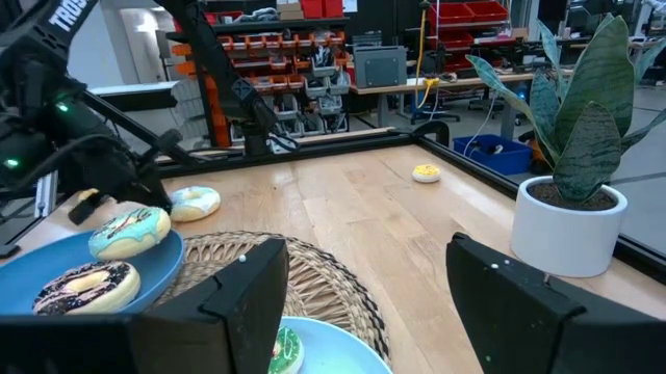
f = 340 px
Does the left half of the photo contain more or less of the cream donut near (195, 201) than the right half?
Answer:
more
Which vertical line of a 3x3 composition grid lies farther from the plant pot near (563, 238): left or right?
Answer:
left
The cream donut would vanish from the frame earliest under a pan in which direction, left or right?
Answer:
right
